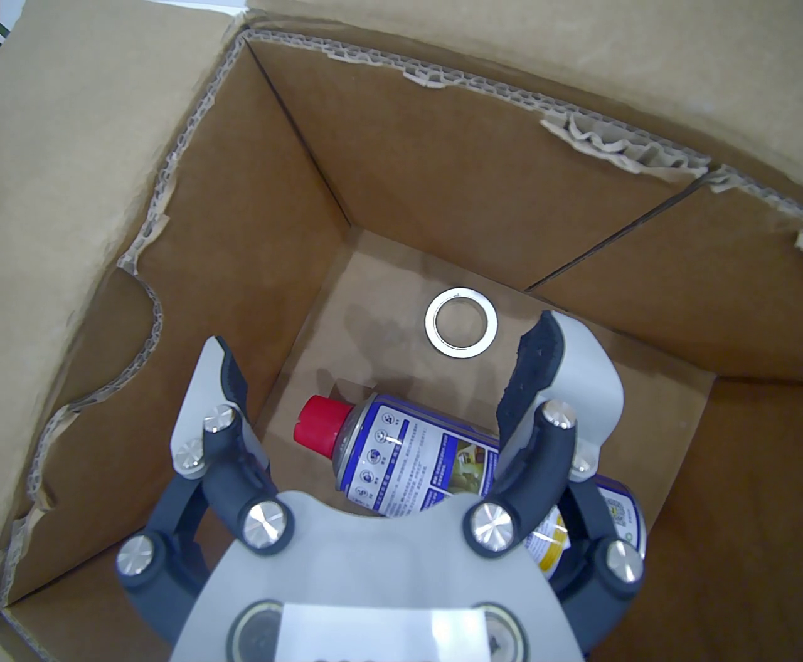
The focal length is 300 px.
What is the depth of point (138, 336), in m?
0.10
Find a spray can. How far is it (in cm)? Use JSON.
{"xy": [397, 456], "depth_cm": 15.5}
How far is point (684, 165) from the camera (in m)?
0.07
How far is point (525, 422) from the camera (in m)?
0.08
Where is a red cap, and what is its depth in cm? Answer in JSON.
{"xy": [322, 417], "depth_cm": 17.9}
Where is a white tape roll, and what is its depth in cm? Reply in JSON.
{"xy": [458, 293], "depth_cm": 22.0}
